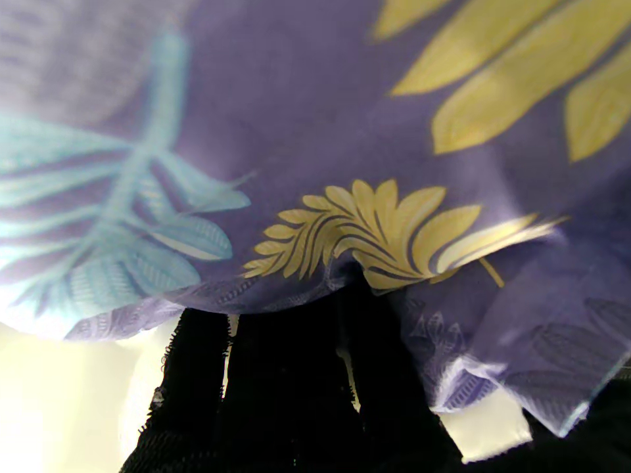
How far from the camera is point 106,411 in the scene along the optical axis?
1.882 feet

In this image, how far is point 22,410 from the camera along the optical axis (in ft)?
1.581

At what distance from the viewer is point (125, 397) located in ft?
1.990

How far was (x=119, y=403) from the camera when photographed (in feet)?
1.951

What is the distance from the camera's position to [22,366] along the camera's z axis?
0.495m

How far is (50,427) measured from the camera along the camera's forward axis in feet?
1.650

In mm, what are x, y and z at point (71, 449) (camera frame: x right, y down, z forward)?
(-347, 305, 517)

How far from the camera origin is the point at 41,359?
517 mm

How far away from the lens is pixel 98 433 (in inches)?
21.87

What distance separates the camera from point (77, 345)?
1.848ft
